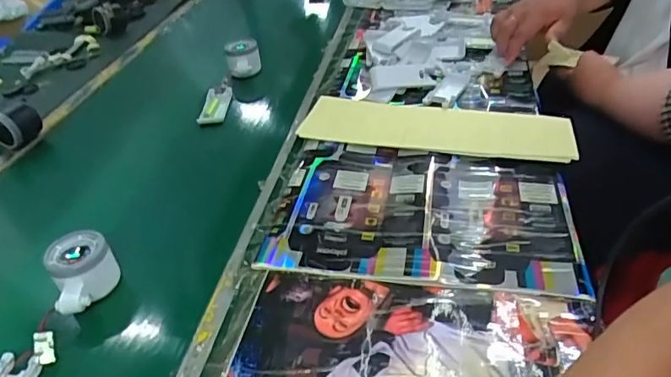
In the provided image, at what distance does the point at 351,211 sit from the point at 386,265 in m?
0.094

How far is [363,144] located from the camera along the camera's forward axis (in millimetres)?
667

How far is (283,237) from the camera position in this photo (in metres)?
0.542

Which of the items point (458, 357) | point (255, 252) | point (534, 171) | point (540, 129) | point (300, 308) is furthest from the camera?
point (540, 129)

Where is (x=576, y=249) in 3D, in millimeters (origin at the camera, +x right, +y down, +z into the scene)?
(235, 60, 491)

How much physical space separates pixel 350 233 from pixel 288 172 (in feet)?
0.476

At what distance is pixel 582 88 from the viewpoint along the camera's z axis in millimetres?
729

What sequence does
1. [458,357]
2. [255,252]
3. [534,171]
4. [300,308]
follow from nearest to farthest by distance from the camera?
1. [458,357]
2. [300,308]
3. [255,252]
4. [534,171]

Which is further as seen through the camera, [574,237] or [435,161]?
[435,161]

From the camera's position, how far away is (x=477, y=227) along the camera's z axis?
53.5cm

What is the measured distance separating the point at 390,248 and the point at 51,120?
2.249ft

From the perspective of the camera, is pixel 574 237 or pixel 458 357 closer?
pixel 458 357

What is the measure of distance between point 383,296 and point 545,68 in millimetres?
519

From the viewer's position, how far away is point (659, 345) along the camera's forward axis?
0.303 m

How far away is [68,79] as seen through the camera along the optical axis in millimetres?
990

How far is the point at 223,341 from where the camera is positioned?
0.450 meters

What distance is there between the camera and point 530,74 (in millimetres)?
789

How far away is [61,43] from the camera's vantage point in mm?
1133

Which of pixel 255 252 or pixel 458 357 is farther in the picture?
pixel 255 252

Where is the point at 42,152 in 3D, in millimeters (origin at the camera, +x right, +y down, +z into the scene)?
(-492, -60, 847)

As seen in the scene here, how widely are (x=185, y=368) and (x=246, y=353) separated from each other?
0.053 m

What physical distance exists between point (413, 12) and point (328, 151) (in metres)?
0.501

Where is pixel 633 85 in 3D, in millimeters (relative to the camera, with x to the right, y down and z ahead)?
(405, -140, 685)
